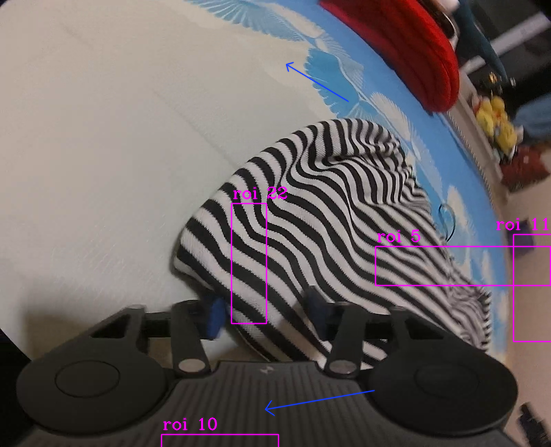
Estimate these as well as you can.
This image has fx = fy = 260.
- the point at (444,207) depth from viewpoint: 15.1 inches
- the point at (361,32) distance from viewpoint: 21.8 inches
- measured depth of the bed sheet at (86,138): 4.9 inches
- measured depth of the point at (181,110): 6.6 inches
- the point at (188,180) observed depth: 6.1 inches
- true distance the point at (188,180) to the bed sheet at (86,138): 3.1 inches
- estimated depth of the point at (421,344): 2.5 inches
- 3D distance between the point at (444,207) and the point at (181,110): 17.3 inches
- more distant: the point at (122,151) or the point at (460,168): the point at (460,168)
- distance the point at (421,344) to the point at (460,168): 29.6 inches
